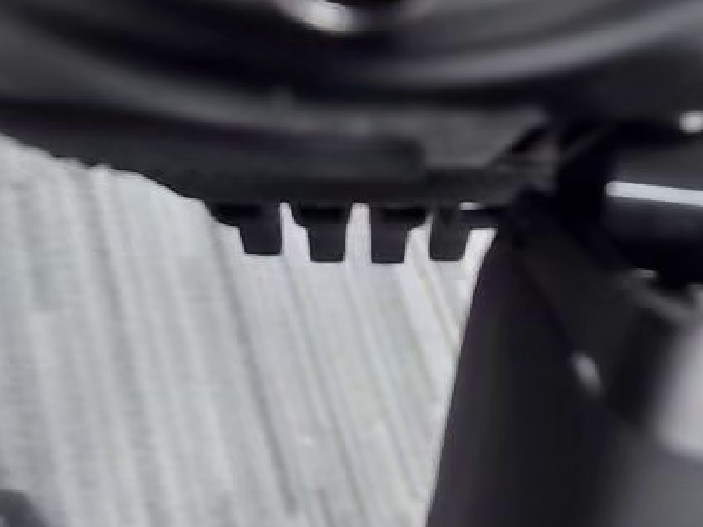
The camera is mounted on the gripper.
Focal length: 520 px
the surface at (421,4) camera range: 0.047 m
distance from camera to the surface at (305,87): 0.053 m
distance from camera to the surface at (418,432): 0.625 m
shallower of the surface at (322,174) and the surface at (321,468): the surface at (322,174)
